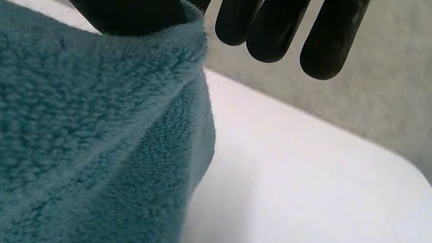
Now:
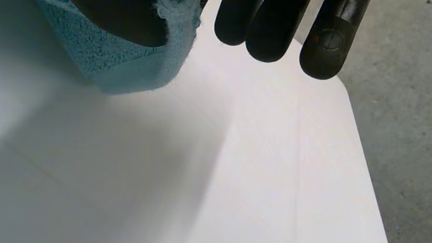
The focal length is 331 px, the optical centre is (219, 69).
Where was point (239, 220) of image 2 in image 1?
out of view
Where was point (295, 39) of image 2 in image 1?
[347, 131]
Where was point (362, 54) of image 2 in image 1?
[424, 129]
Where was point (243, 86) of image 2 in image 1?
out of view
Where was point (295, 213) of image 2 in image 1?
out of view
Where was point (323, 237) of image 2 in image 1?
out of view
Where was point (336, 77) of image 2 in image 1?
[404, 160]
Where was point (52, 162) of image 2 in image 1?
out of view
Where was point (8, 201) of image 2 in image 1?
out of view
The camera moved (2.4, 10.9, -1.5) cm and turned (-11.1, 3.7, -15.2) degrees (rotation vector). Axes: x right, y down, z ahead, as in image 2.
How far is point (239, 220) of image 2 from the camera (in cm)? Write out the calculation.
In image 1: out of view, so can't triangulate
Depth ~ 22.7 cm
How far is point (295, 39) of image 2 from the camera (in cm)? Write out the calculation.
In image 1: (347, 131)
Lens distortion: small
Without the rotation = (347, 131) rotated by (11.1, -3.7, 15.2) degrees = (309, 93)
Parallax in y = 93 - 39 = 54 px
Pixels from centre = 93 - 69 = 24 px
Depth = (focal length * move down - pixels from centre * move ahead) / parallax = (331 * 10.9 - 24 * (-1.5)) / 54 = (3607.9 - (-36)) / 54 = 3643.9 / 54 = 67.5 cm
